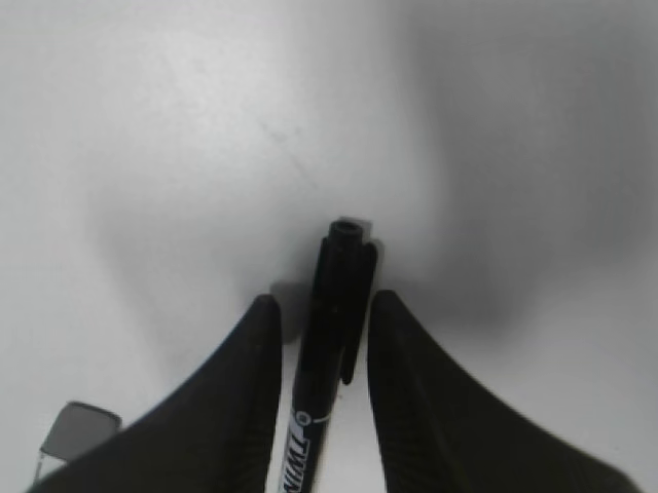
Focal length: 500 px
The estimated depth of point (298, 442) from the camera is 12.6 centimetres.
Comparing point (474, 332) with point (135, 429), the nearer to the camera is point (135, 429).
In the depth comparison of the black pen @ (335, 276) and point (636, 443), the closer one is the black pen @ (335, 276).
